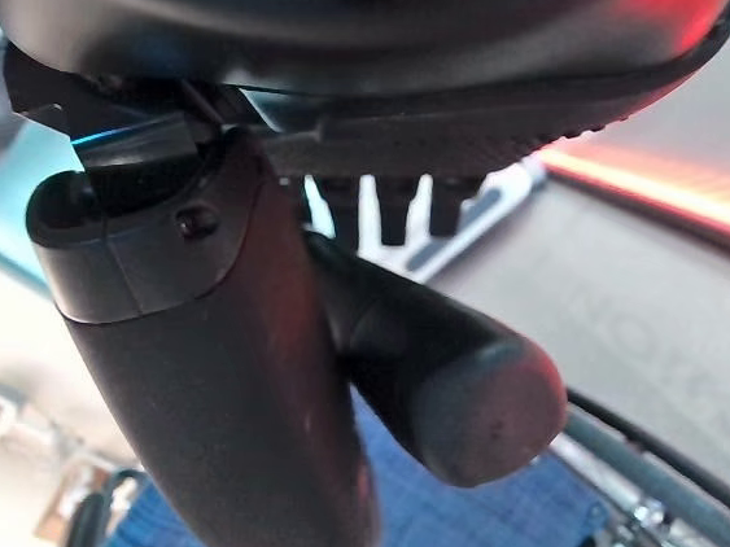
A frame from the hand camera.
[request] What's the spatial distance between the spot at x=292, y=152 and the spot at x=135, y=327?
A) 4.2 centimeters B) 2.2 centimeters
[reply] A
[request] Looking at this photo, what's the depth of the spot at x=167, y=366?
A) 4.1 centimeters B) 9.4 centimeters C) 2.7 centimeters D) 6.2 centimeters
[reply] D
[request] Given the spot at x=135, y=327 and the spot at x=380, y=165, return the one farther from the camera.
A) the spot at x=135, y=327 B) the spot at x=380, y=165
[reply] B
